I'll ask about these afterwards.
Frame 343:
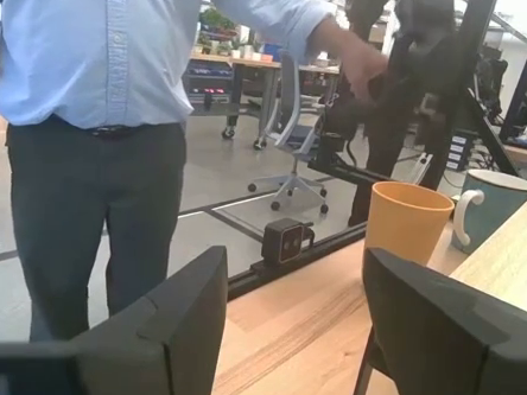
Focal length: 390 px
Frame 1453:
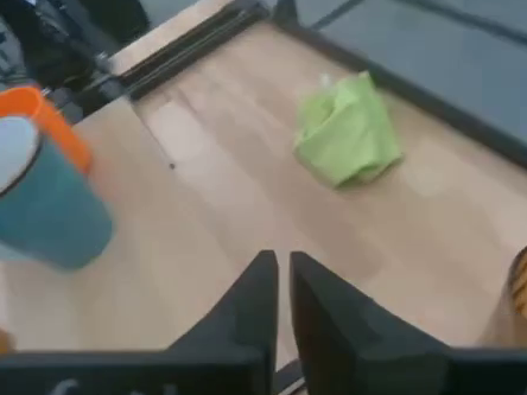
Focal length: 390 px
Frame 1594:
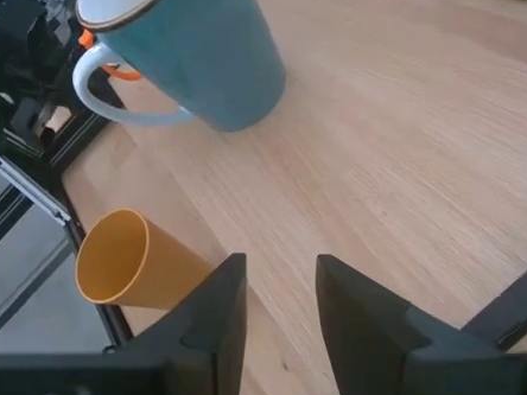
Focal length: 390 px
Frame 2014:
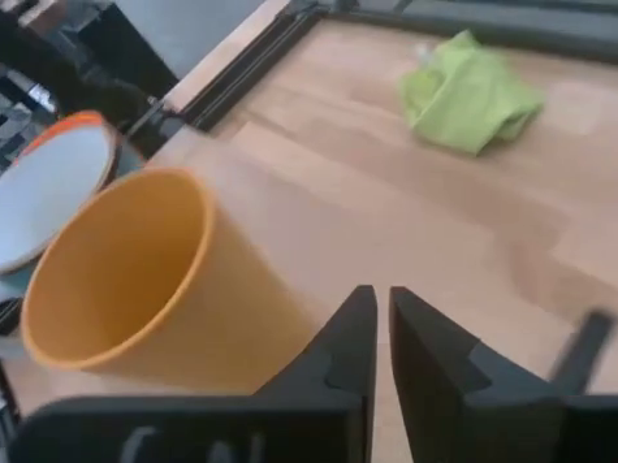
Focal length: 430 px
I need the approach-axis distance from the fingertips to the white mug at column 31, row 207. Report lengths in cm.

10.9 cm

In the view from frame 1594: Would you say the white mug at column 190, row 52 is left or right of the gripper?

left

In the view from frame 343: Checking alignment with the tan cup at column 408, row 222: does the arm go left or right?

right

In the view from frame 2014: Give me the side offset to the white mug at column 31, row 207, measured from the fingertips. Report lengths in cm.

left 17.3 cm

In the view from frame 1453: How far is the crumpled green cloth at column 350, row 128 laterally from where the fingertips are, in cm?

right 11.1 cm

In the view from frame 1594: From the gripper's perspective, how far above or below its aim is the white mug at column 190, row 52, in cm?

up 6.0 cm

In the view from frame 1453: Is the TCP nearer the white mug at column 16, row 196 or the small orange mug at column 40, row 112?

the white mug

